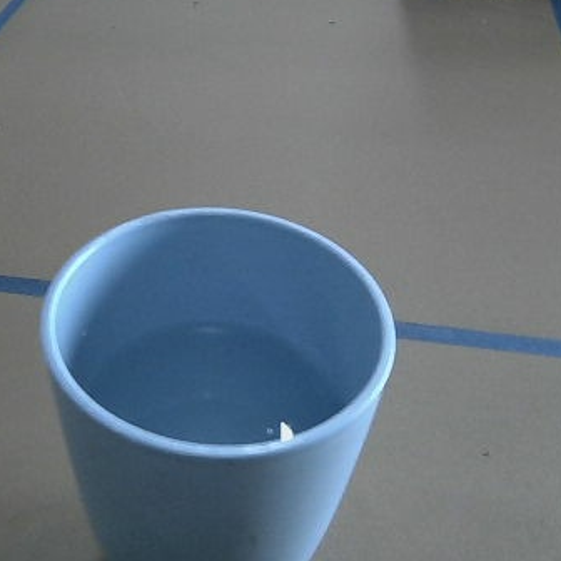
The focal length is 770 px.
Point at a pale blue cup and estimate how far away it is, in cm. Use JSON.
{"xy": [217, 341], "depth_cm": 22.4}
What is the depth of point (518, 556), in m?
0.249
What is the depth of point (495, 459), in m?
0.276
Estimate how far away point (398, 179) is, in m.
0.411
